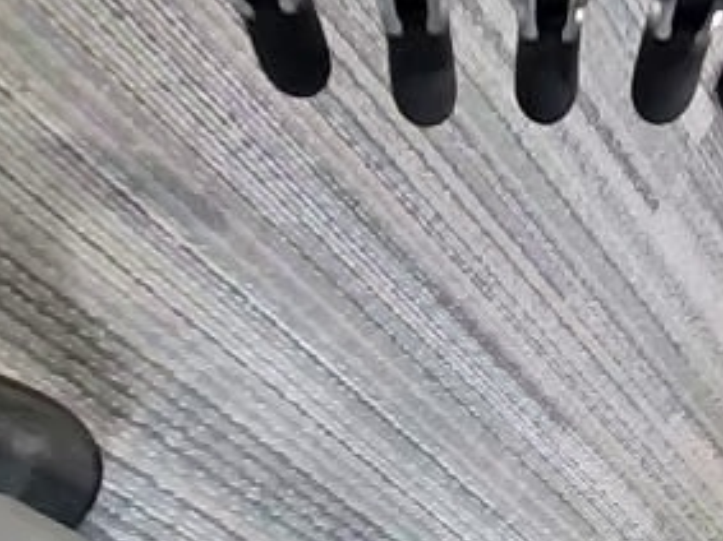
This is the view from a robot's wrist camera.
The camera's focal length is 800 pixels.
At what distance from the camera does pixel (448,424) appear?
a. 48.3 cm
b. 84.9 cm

a.

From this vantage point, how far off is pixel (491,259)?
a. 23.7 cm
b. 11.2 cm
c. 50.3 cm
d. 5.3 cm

c.

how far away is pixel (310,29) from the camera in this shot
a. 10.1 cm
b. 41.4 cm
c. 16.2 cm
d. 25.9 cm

c.

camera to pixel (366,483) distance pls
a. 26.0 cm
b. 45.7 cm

b.

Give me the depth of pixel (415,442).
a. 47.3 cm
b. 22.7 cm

a.

